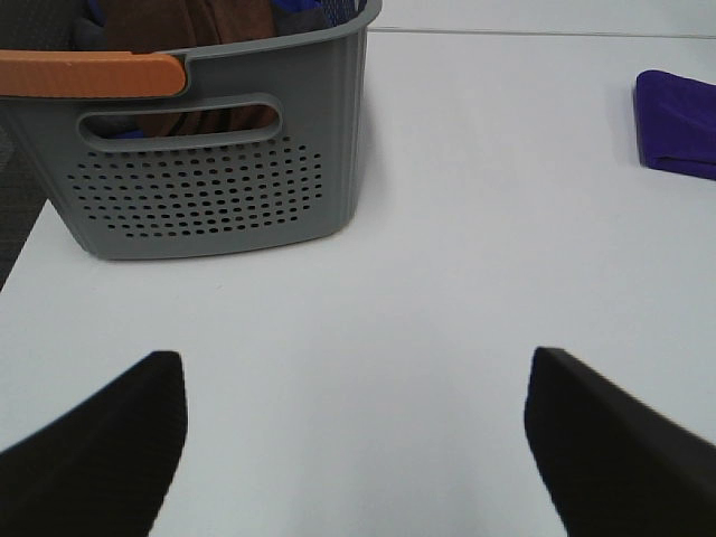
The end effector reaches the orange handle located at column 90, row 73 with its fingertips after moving 13.9 cm left, 5.2 cm up and 21.2 cm forward.
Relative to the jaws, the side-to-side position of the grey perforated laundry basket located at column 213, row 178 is 9.6 cm left.
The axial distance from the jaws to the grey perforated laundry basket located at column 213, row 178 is 27.9 cm.
